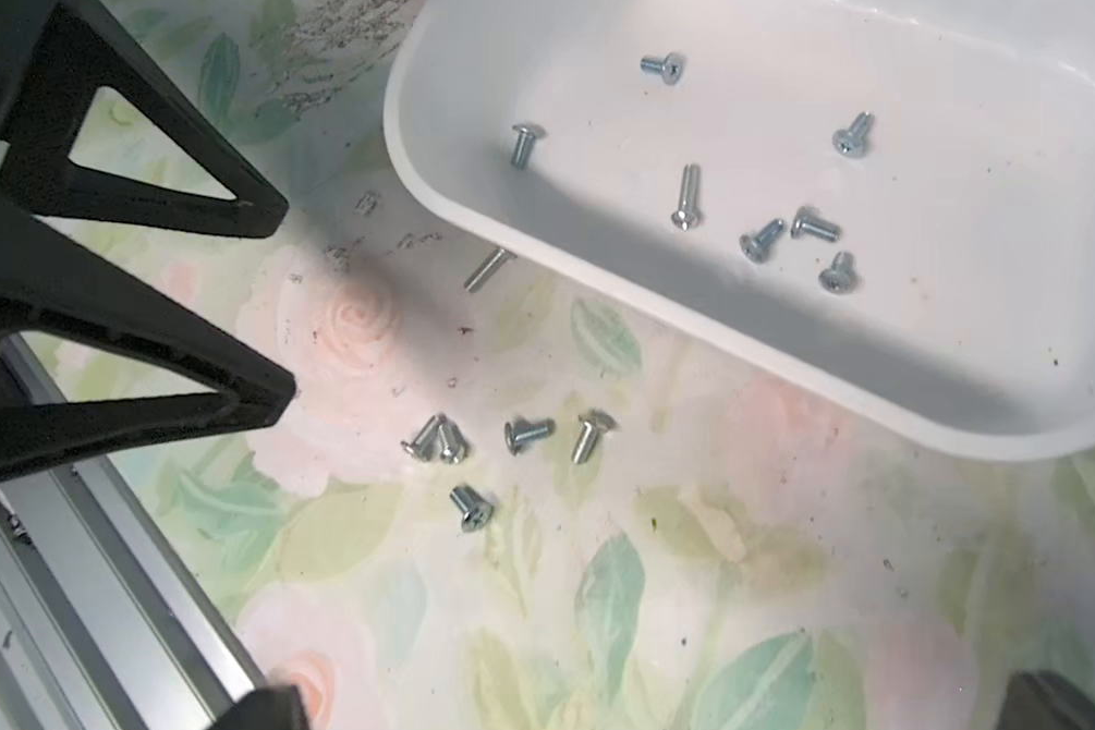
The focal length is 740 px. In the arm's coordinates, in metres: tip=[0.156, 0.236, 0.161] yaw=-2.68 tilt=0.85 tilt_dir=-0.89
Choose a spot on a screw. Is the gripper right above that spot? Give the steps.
Screw: at (691, 173)
Spot straight below the gripper: (747, 632)
Gap right in the image ≈ -0.014 m
Gap up in the image ≈ 0.152 m
Image right, in the arm's axes = (cos(yaw), sin(yaw)) = (cos(-2.68), sin(-2.68)) = (-0.895, -0.445)
Image up, in the arm's axes = (-sin(yaw), cos(yaw)) = (0.445, -0.895)
Move = gap right · image right + gap up · image up = -0.014 · (-0.895, -0.445) + 0.152 · (0.445, -0.895) = (0.080, -0.130) m
New position = tip + move = (0.156, 0.236) + (0.080, -0.130) = (0.236, 0.106) m
Distance to move = √(0.080² + (-0.130)²) = 0.153 m
Lined up (within 0.02 m)? 0.153 ≥ 0.02, so no
